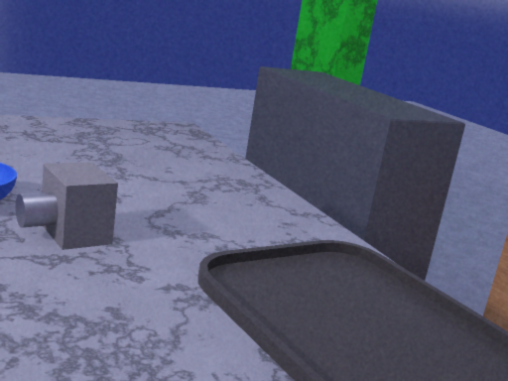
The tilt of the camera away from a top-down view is 72 degrees.
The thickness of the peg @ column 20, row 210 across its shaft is 1.4 inches.
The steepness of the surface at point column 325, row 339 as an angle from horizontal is 0 degrees.
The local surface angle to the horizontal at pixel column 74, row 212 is 90 degrees.
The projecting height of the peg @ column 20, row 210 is 1.3 inches.
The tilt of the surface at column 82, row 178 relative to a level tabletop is 0 degrees.
